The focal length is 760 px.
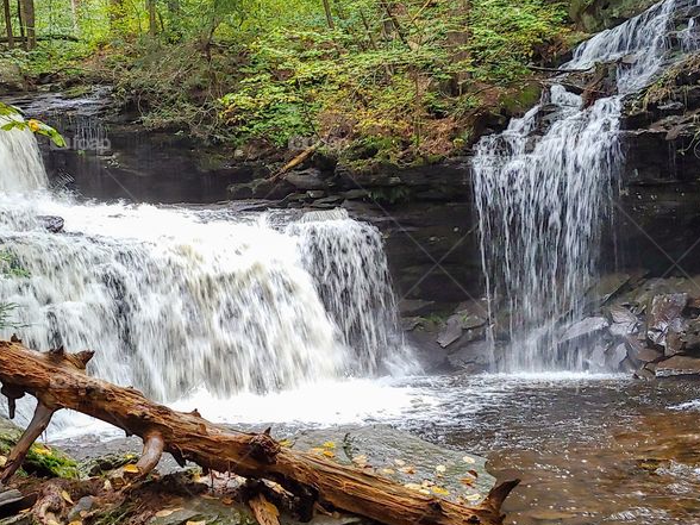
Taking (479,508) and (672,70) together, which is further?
(672,70)

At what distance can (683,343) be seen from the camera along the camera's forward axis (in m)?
11.2

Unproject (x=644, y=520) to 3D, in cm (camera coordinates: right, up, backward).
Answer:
(219, -192, -601)

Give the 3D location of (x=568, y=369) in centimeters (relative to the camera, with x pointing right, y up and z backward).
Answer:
(329, -161, -1194)

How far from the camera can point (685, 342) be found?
36.6 feet

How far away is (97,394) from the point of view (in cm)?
381

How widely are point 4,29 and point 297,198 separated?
12.7 m

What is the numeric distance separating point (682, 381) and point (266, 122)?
8.59m

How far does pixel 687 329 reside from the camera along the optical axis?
11.3m

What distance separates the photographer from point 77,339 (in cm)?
918

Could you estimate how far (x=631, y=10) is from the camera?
14.9 meters

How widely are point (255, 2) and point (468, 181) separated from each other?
21.7ft

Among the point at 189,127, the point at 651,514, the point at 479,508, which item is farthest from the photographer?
the point at 189,127

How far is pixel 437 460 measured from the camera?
5.32 meters

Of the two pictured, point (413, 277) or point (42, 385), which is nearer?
point (42, 385)

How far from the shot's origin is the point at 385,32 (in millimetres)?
15406

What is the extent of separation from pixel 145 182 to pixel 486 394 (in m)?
8.42

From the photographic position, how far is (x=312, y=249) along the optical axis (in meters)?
12.0

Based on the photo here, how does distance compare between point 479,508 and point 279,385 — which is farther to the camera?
point 279,385

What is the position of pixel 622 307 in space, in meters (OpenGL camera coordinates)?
(4.15, -0.68, -12.09)

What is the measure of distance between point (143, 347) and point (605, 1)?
11.5 meters

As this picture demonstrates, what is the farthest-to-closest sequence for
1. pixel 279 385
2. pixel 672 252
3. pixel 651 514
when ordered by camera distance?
1. pixel 672 252
2. pixel 279 385
3. pixel 651 514

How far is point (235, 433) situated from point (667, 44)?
11.7 m
